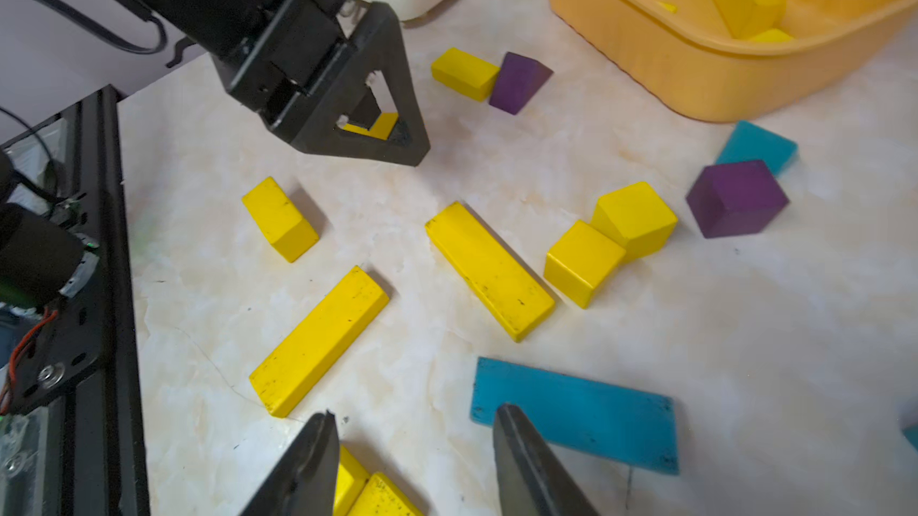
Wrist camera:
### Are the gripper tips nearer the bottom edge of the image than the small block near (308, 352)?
yes

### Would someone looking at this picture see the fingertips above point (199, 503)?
yes

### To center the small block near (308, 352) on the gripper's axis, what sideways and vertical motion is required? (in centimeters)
left by 6.6, down by 7.4

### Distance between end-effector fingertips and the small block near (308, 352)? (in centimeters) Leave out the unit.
14.1

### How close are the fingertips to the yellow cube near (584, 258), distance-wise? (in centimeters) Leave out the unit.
13.9

